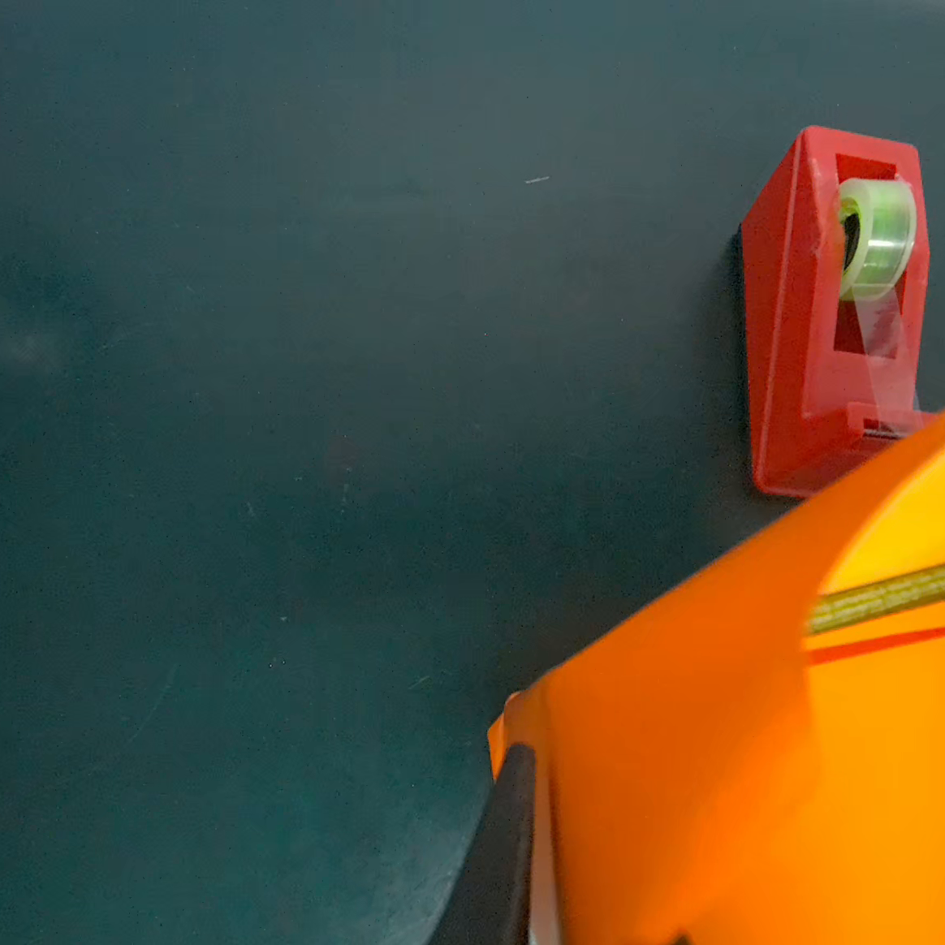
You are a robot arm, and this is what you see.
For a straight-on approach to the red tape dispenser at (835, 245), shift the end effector 12.3 cm right and 6.4 cm up.
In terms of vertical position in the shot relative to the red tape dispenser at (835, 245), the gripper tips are further down.
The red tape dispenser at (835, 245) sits 23.2 cm from the camera.
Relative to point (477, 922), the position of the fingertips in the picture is higher.
